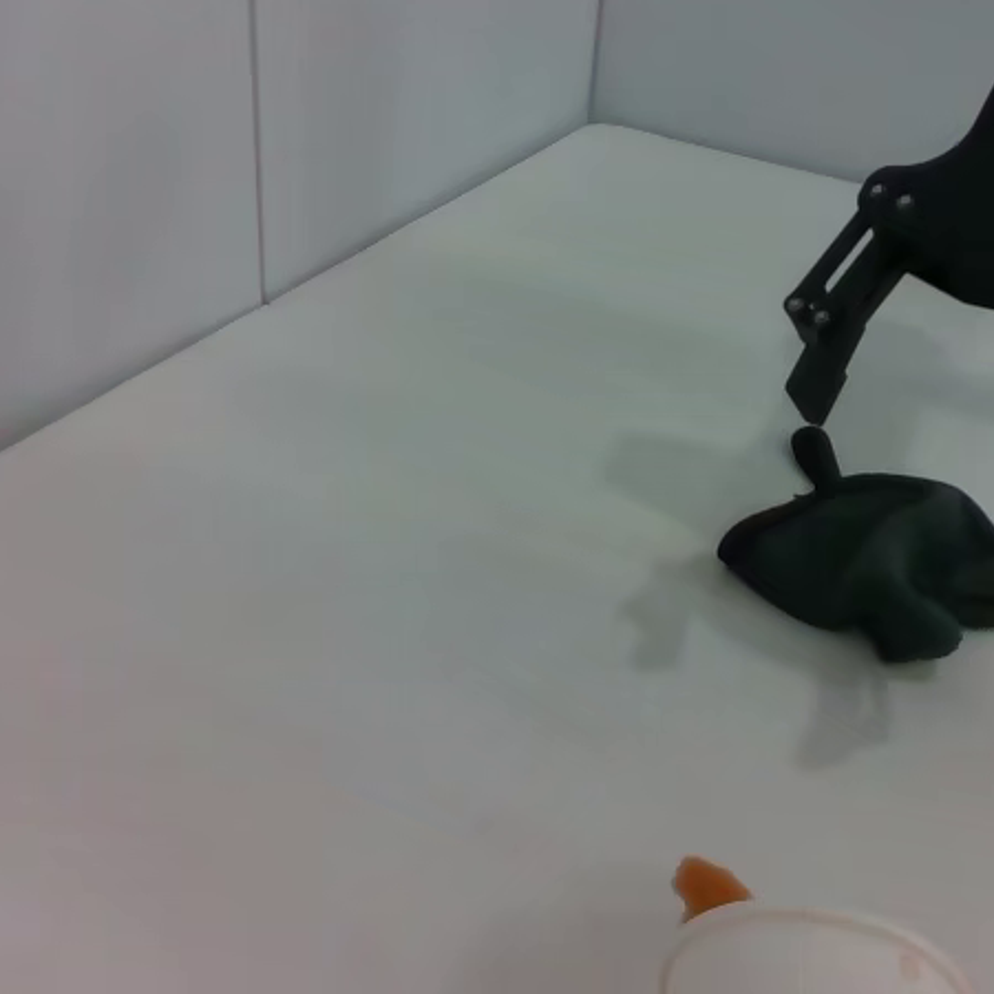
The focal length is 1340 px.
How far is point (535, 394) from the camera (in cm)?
62.4
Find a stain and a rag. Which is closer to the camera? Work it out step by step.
Stain: pixel (710, 886), depth ≈ 39.3 cm
Rag: pixel (882, 564), depth ≈ 49.1 cm
Comparison: 39.3 < 49.1
Answer: stain
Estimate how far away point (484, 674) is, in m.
0.459
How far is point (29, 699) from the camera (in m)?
0.427
